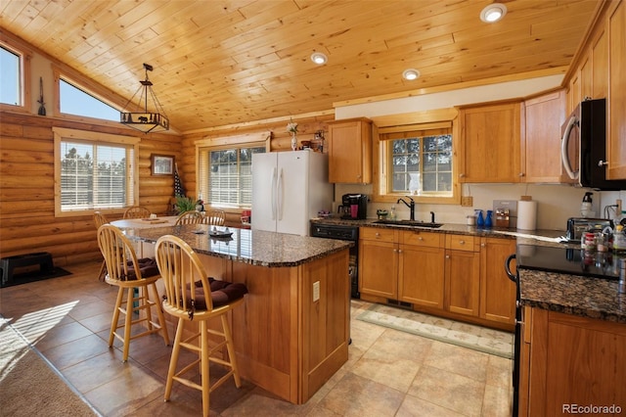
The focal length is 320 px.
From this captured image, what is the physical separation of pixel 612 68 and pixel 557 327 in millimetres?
1238

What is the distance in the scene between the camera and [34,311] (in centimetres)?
340

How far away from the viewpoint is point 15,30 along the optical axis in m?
4.58

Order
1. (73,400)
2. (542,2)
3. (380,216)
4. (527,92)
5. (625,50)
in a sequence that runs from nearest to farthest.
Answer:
(625,50) → (73,400) → (542,2) → (527,92) → (380,216)

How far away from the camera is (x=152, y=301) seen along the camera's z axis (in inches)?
118

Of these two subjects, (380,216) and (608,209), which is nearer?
(608,209)

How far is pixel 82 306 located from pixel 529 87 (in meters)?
5.34

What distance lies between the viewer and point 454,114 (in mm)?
3660

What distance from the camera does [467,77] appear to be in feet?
11.5

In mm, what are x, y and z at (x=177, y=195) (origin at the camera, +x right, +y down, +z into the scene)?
(-2845, -277, 6656)

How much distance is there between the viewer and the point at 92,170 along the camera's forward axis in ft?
18.3

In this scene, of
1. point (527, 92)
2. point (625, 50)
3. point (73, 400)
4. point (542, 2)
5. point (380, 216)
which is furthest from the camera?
point (380, 216)

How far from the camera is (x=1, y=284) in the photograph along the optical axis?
4246 mm

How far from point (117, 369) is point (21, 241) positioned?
12.8 ft

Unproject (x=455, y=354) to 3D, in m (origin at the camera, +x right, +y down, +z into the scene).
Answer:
(1.15, 1.19, 2.57)

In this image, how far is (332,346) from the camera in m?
2.28

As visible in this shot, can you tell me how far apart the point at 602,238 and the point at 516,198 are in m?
1.42

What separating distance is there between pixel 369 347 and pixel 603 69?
2.38m

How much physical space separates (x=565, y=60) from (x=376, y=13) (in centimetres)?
185

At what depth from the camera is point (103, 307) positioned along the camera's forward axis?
353cm

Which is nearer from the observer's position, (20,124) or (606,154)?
(606,154)

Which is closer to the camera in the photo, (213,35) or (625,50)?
(625,50)

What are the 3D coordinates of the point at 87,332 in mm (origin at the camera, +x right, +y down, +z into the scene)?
(-2088, 1146, 2936)
